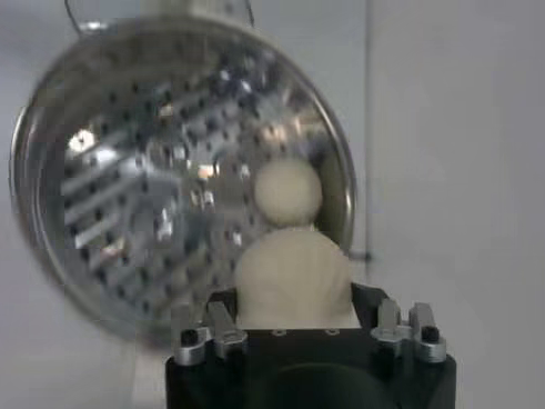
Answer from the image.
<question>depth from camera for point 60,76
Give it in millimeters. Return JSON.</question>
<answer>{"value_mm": 293}</answer>
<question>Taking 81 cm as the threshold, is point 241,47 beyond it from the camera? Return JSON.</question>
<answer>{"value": false}</answer>
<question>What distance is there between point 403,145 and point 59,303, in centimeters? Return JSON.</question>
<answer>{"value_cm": 55.7}</answer>
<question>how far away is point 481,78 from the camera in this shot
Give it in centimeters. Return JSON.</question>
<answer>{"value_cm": 50.0}</answer>
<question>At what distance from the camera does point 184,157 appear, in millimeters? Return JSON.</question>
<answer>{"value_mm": 384}</answer>
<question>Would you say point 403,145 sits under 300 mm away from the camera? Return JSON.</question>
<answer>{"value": false}</answer>
